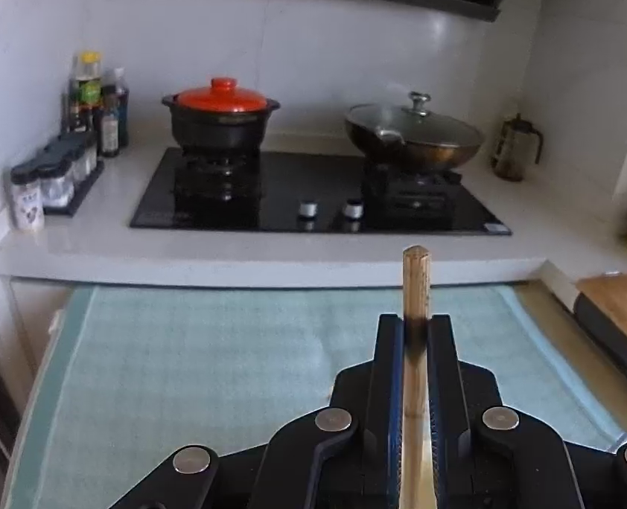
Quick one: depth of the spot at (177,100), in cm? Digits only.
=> 86.4
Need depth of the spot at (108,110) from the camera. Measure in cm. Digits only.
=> 101.2
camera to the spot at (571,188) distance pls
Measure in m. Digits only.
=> 1.033
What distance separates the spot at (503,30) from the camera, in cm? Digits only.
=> 113.4
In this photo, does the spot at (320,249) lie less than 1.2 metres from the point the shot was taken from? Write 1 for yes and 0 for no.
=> 1
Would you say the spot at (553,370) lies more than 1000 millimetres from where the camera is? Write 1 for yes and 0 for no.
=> 0
